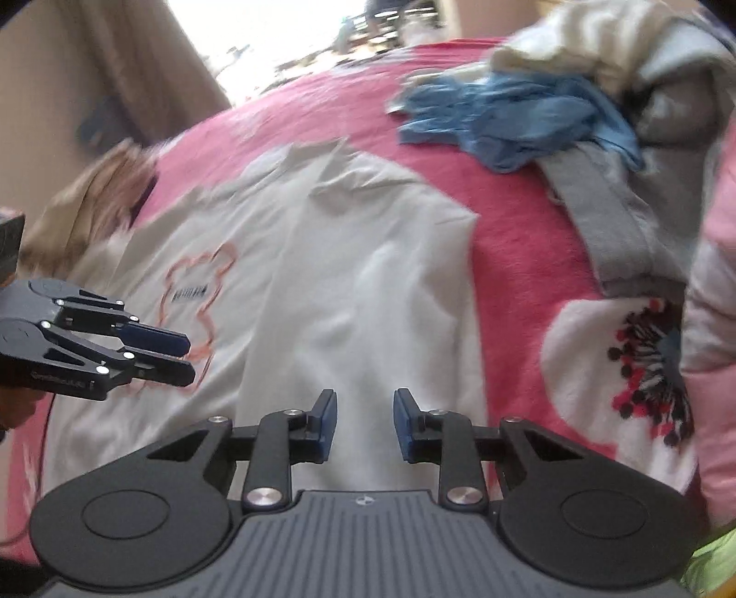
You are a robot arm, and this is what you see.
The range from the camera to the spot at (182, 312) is 293 millimetres.
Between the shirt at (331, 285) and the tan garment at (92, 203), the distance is 544 millimetres.
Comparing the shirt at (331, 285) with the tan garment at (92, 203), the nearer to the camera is the shirt.
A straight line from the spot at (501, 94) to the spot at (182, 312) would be 392 millimetres long.
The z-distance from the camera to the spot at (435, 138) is 330 millimetres.
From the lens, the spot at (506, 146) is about 273 millimetres away.
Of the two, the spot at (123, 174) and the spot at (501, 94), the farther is the spot at (123, 174).
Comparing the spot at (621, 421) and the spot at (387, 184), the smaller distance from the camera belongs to the spot at (621, 421).
